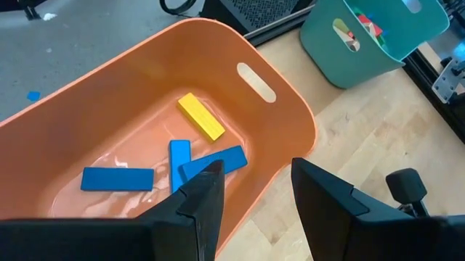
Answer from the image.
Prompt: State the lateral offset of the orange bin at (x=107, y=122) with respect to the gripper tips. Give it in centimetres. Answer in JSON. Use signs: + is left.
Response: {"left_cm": 14.7}

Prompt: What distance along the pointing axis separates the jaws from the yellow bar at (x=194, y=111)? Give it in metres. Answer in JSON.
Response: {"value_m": 0.210}

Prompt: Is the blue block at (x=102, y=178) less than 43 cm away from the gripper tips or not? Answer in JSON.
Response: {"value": true}

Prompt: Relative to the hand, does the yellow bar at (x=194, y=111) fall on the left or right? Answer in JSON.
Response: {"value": "left"}

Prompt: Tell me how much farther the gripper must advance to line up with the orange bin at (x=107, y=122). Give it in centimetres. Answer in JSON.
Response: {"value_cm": 14.2}

